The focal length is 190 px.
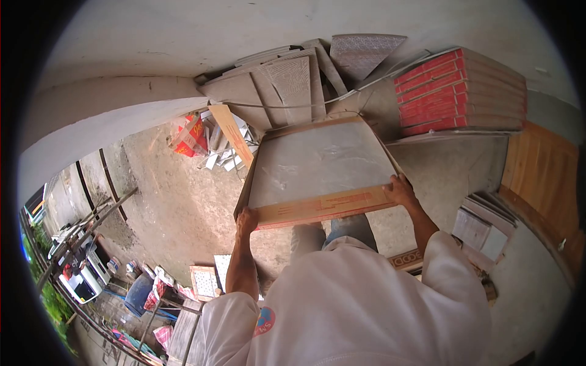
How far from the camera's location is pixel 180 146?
0.85m

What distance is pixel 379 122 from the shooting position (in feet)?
3.45

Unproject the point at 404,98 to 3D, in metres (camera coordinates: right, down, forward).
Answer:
(0.576, -0.500, 0.889)

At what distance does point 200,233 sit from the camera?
1.59 m

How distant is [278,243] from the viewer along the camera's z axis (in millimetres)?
1545

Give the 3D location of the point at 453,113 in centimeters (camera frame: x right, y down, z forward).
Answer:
(57.3, -28.0, 51.2)

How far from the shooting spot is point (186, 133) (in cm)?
82.0

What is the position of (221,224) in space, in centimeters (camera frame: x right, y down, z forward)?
(-71.7, 33.8, 148.5)

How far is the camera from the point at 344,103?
1.02m

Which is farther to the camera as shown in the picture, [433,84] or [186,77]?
[433,84]

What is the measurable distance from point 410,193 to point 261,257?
1.48 metres

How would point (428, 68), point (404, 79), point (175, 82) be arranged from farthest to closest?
point (404, 79)
point (428, 68)
point (175, 82)

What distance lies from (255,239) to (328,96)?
1271mm

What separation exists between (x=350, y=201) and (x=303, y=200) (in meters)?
0.17

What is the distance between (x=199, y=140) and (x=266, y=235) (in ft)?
3.01

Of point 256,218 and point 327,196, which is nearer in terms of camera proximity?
point 256,218

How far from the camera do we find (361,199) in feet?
2.08

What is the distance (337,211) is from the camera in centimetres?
63.4

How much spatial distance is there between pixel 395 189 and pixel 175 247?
2.39 meters

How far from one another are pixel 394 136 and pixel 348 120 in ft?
1.11

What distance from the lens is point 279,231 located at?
148.5 cm

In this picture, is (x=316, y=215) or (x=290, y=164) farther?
(x=290, y=164)

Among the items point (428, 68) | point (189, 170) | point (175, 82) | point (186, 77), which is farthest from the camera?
point (189, 170)
